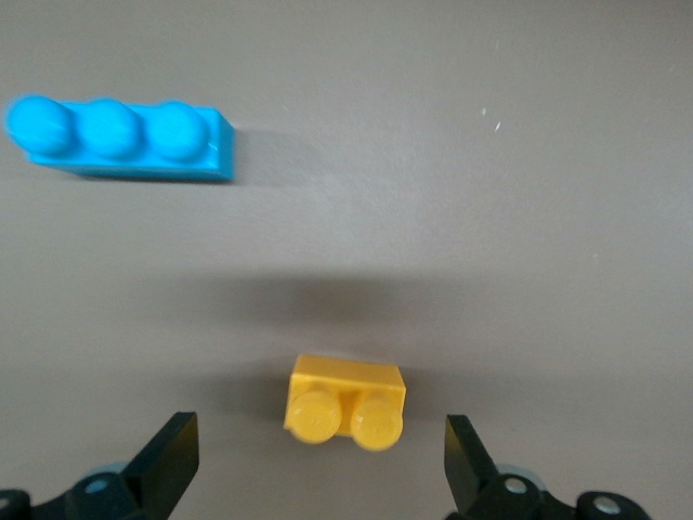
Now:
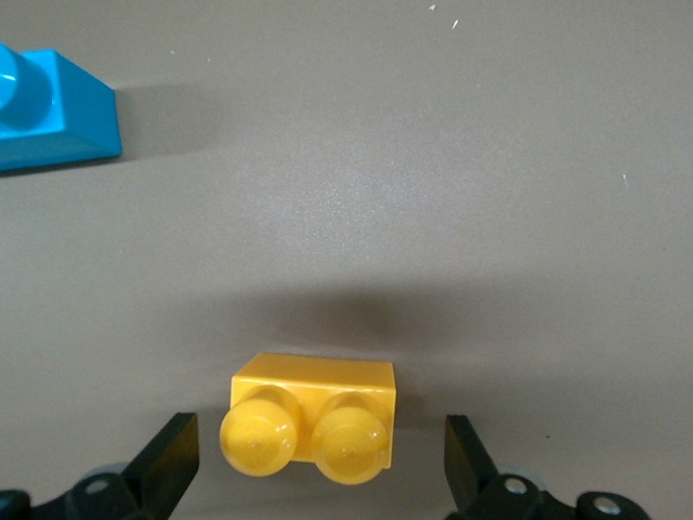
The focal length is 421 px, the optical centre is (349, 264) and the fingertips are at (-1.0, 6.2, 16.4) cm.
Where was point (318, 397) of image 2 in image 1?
[352, 391]
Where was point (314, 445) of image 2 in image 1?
[353, 424]
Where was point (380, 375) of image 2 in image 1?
[393, 378]
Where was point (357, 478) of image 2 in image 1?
[379, 448]
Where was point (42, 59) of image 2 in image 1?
[208, 115]
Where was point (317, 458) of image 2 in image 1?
[354, 433]
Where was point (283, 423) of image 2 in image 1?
[333, 408]
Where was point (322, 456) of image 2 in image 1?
[358, 432]
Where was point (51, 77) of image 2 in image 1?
[213, 130]
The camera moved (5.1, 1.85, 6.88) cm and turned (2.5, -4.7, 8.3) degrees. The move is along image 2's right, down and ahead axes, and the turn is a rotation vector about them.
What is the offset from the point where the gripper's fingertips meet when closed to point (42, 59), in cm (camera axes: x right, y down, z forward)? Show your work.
In image 1: (208, 115)
Lens distortion: small
With the camera's turn undone = (208, 115) rotated by (-2.5, 4.7, -8.3) degrees = (229, 157)
Disparity in x = 229 - 42 = 187 px
Pixels from centre = 229 - 349 = -120 px
Depth = (focal length × move right - pixels from centre × move ahead) / disparity = (421 × 5.1 - (-120) × 6.88) / 187 = (2147.1 - (-825.6)) / 187 = 2972.7 / 187 = 15.9 cm
Right of the camera = (x - centre x) × depth / focal length = (42 - 349) × 15.9 / 421 = -11.6 cm
Down from the camera = (y - centre y) × depth / focal length = (59 - 264) × 15.9 / 421 = -7.7 cm
From the fingertips = (right, down, depth) - fingertips = (-11.6, -7.7, 15.9) - (-1.0, 6.2, 16.4) = (-10.6, -13.9, -0.5) cm
Between the fingers? no
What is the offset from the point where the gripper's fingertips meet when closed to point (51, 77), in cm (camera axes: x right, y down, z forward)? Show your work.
In image 1: (213, 130)
Lens distortion: small
With the camera's turn undone = (213, 130) rotated by (-2.5, 4.7, -8.3) degrees = (236, 171)
Disparity in x = 236 - 51 = 185 px
Pixels from centre = 236 - 349 = -113 px
Depth = (focal length × move right - pixels from centre × move ahead) / disparity = (421 × 5.1 - (-113) × 6.88) / 185 = (2147.1 - (-777.44)) / 185 = 2924.54 / 185 = 15.8 cm
Right of the camera = (x - centre x) × depth / focal length = (51 - 349) × 15.8 / 421 = -11.2 cm
Down from the camera = (y - centre y) × depth / focal length = (77 - 264) × 15.8 / 421 = -7.0 cm
From the fingertips = (right, down, depth) - fingertips = (-11.2, -7.0, 15.8) - (-1.0, 6.2, 16.4) = (-10.2, -13.2, -0.6) cm
Between the fingers? no
